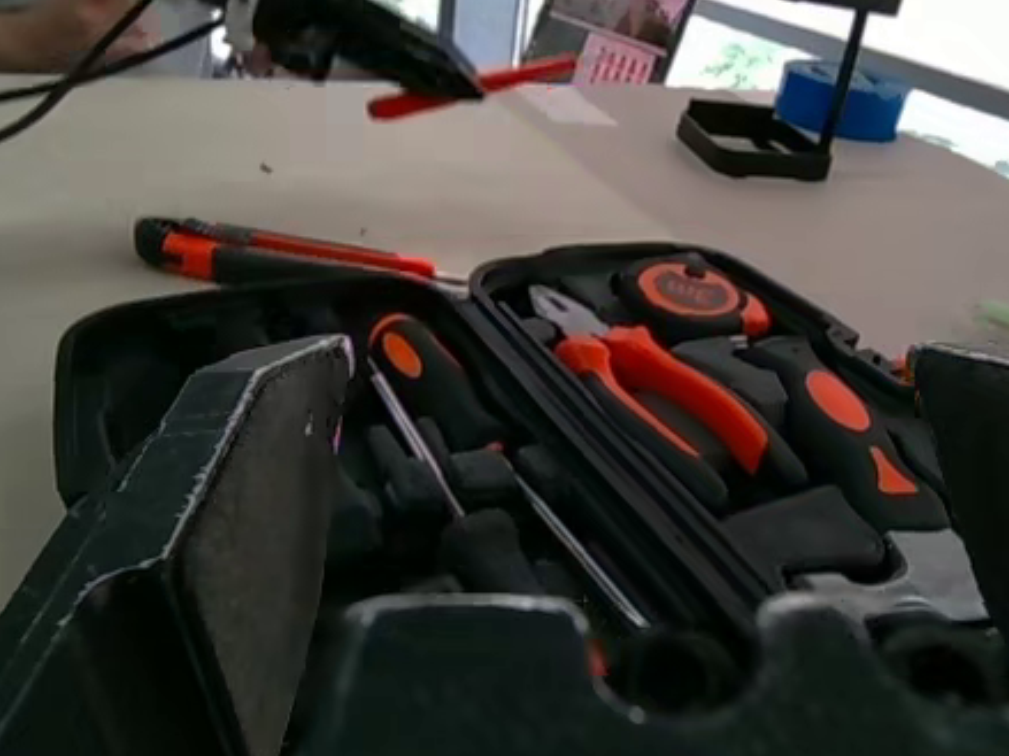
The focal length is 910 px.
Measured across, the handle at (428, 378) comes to 0.023 m.
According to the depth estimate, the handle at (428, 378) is 0.316 m from the camera.
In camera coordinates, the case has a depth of 0.065 m.
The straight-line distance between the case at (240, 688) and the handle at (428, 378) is 0.253 m.
